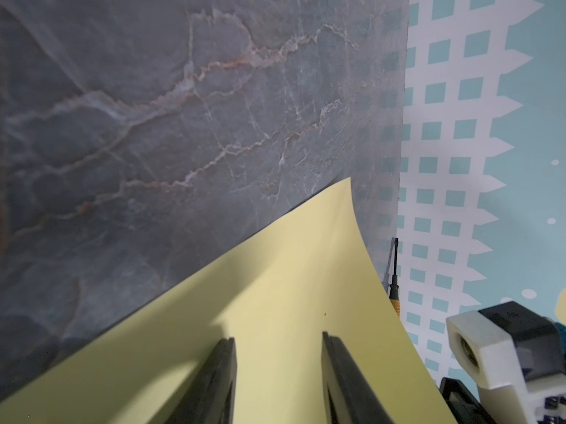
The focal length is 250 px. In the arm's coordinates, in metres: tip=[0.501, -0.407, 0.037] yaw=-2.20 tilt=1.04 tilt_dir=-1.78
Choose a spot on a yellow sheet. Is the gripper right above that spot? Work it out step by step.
Yellow sheet: pixel (114, 384)
Spot straight below the gripper: (243, 341)
Gap right in the image ~ -0.049 m
Gap up in the image ~ 0.014 m (as if seen from straight overhead; perspective puts the point's pixel below the landing spot)
Image right, in the arm's axes = (cos(yaw), sin(yaw)) = (cos(-2.20), sin(-2.20)) = (-0.589, -0.808)
Image up, in the arm's axes = (-sin(yaw), cos(yaw)) = (0.808, -0.589)
Move = gap right * image right + gap up * image up = -0.049 * (-0.589, -0.808) + 0.014 * (0.808, -0.589) = (0.040, 0.031) m
Target = tip + move = (0.501, -0.407) + (0.040, 0.031) = (0.541, -0.376) m
Distance to move = sqrt(0.040**2 + 0.031**2) = 0.051 m
Lined up (within 0.02 m)? 0.051 >= 0.02, so no
